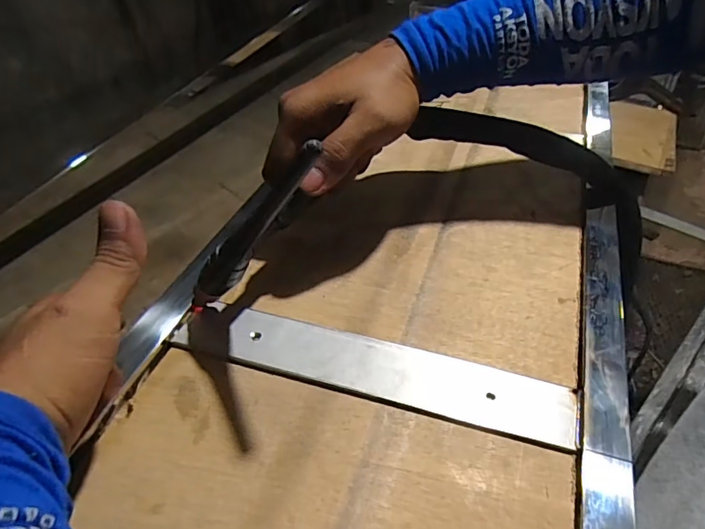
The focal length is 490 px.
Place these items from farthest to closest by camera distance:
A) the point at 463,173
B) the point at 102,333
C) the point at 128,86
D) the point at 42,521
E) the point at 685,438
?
the point at 128,86 > the point at 463,173 > the point at 685,438 > the point at 102,333 > the point at 42,521

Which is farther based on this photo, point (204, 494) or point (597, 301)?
point (597, 301)

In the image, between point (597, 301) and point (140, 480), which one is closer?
point (140, 480)

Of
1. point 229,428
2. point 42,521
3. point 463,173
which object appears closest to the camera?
point 42,521

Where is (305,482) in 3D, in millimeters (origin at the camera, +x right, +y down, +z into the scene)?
(-23, 110, 248)

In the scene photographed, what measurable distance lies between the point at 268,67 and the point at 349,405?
1.42 metres

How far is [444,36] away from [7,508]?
33.7 centimetres

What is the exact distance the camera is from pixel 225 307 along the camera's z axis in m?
0.33

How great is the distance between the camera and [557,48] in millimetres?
333

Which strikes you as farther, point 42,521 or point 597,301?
point 597,301

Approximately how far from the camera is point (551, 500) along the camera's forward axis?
232 mm

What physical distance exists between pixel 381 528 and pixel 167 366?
159 mm

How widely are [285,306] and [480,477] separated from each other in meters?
0.17

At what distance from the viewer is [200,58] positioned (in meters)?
1.80

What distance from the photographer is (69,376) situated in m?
0.22

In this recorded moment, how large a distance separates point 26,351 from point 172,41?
1.74 metres

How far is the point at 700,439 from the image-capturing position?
11.68 inches

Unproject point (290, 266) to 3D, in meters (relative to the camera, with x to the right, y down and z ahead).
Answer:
(-0.045, 0.001, 0.366)

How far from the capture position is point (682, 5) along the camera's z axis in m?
0.30

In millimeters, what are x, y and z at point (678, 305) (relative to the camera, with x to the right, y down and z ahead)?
(1250, 159, 1748)

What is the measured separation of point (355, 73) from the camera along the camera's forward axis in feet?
1.08

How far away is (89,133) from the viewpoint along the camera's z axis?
1.73 meters

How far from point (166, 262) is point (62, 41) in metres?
0.99
